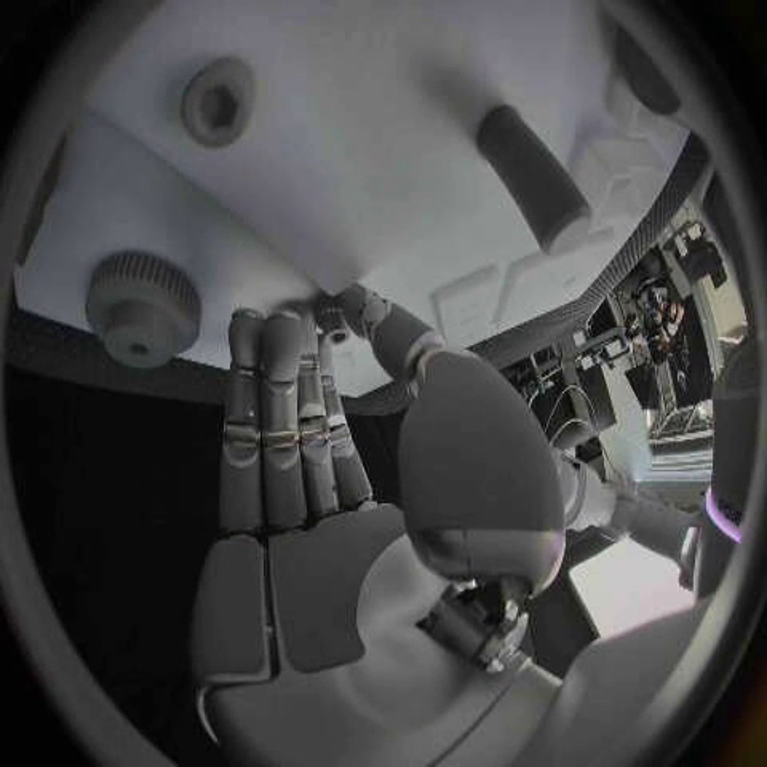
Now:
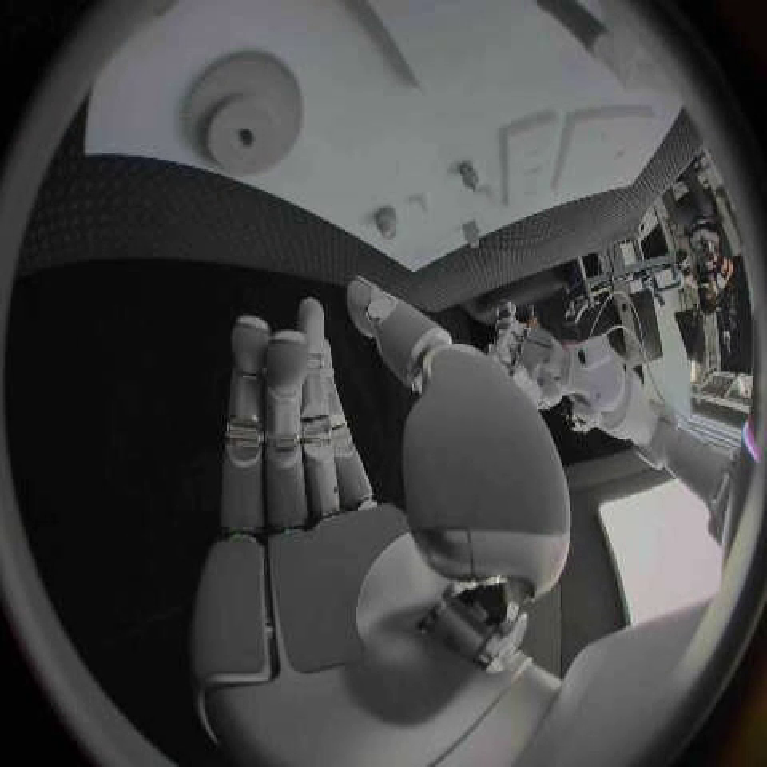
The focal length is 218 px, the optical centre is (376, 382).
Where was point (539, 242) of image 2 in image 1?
[485, 357]
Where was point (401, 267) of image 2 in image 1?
[342, 395]
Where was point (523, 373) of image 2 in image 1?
hidden
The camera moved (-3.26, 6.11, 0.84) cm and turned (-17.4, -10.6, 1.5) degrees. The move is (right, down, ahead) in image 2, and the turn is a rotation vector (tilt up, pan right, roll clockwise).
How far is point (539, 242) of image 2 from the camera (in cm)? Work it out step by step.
Match in image 1: (485, 357)
Lens distortion: too large to triangulate
Depth ≈ 32.6 cm
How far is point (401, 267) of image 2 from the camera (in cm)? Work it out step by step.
Match in image 1: (342, 395)
Lens distortion: too large to triangulate
Depth ≈ 33.5 cm
